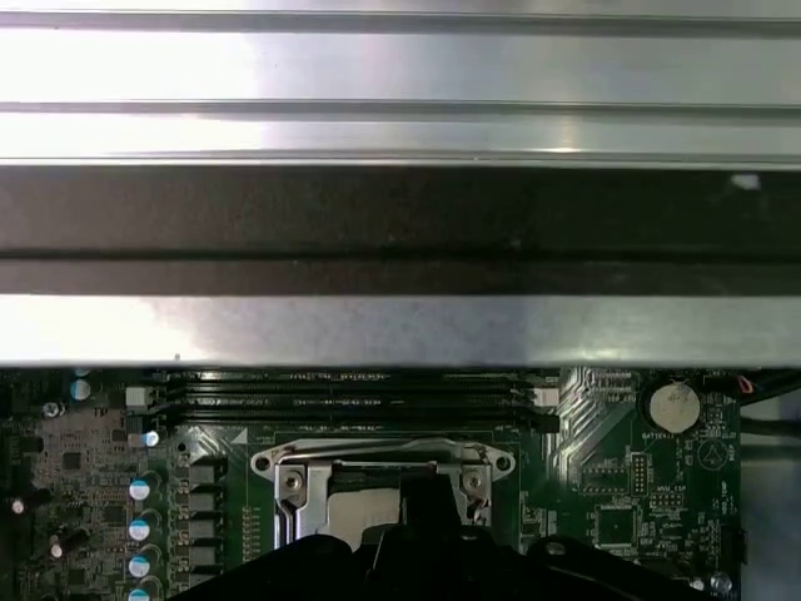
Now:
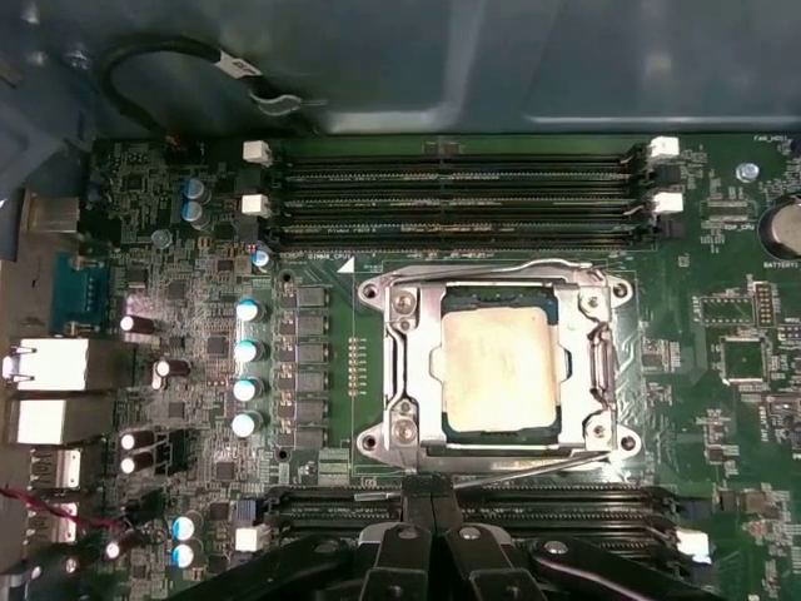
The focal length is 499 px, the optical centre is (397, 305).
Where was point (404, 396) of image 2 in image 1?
hidden
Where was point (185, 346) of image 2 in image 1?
[83, 514]
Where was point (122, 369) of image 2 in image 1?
[20, 540]
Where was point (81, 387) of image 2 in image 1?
out of view
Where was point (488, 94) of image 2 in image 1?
hidden
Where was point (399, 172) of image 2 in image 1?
hidden
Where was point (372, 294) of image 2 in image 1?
[263, 467]
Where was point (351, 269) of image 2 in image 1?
[244, 440]
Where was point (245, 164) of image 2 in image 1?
hidden
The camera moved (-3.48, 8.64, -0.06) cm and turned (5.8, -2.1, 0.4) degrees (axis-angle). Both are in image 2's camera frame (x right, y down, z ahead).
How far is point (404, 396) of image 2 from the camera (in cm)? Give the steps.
Match in image 1: hidden, so can't triangulate
Depth ≈ 18.0 cm
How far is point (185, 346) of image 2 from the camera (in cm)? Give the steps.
Match in image 1: (83, 514)
Lens distortion: small
Without the rotation = (83, 514) rotated by (-5.8, 2.1, -0.4) degrees = (95, 573)
Disparity in y = 573 − 346 = 227 px
Pixels from centre = 573 − 305 = 268 px
Depth = (focal length × move down − pixels from centre × move ahead) ÷ disparity = (499 × 8.64 − 268 × (-0.06)) ÷ 227 = (4311.36 − (-16.08)) ÷ 227 = 4327.44 ÷ 227 = 19.1 cm
